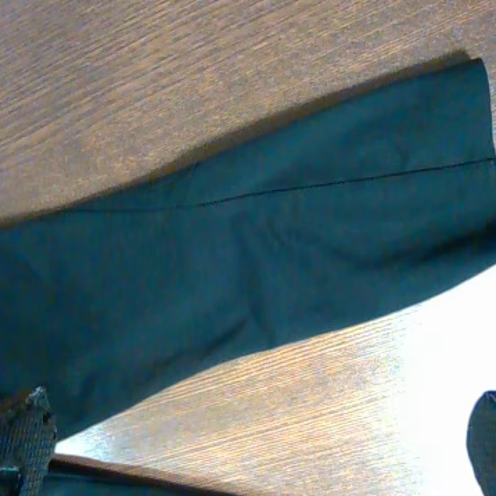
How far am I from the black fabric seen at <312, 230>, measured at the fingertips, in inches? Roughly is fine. 8 in
